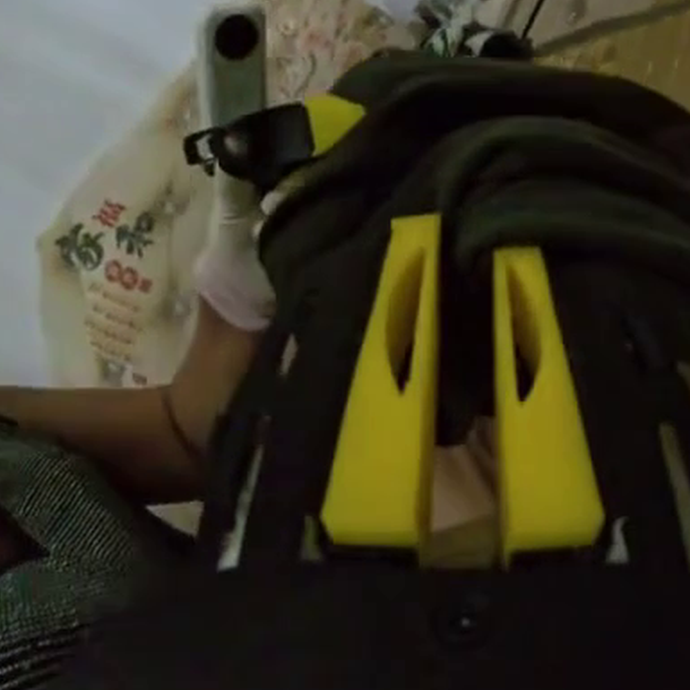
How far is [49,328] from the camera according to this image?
4.795 feet

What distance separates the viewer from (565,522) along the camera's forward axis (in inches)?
2.42

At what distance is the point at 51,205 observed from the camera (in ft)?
4.519

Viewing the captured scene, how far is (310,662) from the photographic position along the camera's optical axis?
51 mm

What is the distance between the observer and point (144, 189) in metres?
1.326

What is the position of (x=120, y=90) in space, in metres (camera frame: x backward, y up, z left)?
(-1.318, 0.698, 0.704)

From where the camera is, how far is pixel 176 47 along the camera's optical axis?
1309 mm

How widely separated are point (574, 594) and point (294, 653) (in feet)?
0.102

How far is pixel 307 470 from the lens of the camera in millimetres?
74

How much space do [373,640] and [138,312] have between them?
59.26 inches

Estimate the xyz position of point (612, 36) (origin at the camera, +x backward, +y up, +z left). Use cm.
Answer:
(-63.2, 50.4, -42.3)

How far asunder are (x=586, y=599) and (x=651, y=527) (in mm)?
17

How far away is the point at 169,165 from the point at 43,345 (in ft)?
2.284

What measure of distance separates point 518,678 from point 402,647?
0.012 m

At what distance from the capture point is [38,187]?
1.354m

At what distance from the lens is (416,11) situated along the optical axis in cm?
118.2

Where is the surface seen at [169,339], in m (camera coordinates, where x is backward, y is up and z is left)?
(-1.465, 0.003, 0.516)
